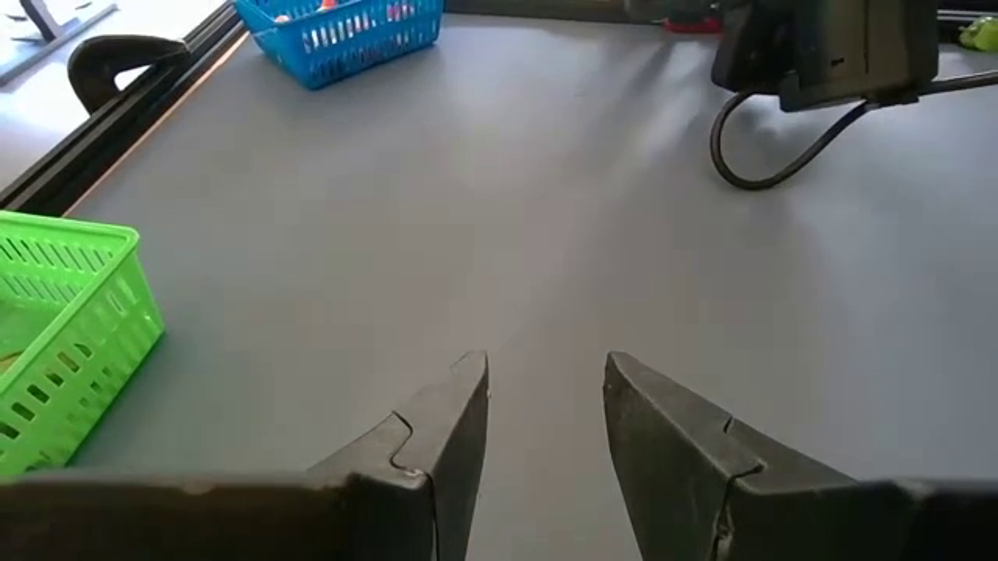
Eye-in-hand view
> Along the hand's own axes, what displacement gets it to the blue basket at 340,39?
133 millimeters to the left; 100 millimeters up; 319 millimeters forward
> How far do I need to slide sideways to line up with the green basket at 81,321?
172 millimeters to the left
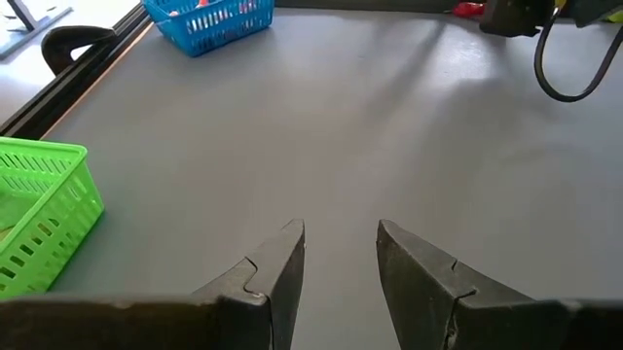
> Along the hand's own axes, what displacement gets it to the blue basket at 204,27?
141 millimeters to the left; 97 millimeters up; 313 millimeters forward
> How far do I need to slide sideways to line up with the green basket at 51,200?
170 millimeters to the left
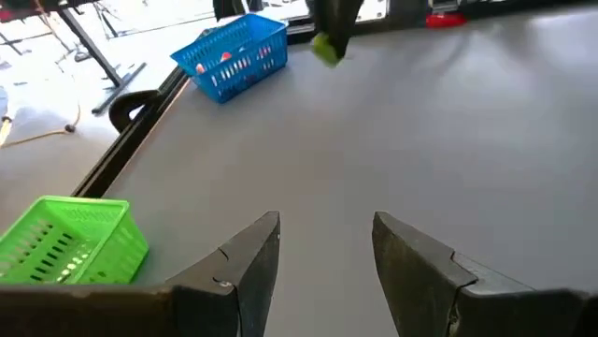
> Along the hand's own axes, what displacement gets it to the green basket at 73,243?
242 millimeters to the left; 117 millimeters down; 163 millimeters forward
> How far do I need to slide sideways to line up with the blue basket at 254,61?
78 millimeters to the left
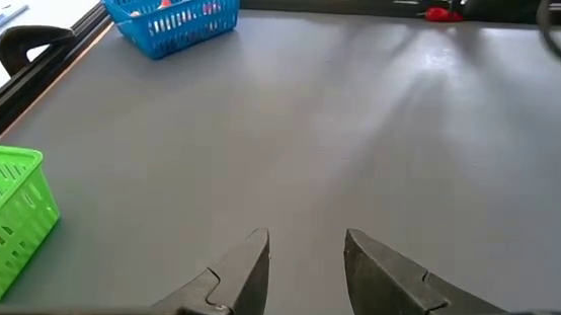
> Along the hand's own axes, what displacement gets it to the blue basket at 173,26?
133 millimeters to the left; 99 millimeters up; 319 millimeters forward
> How far do I need to slide sideways to line up with the green basket at 5,209?
171 millimeters to the left
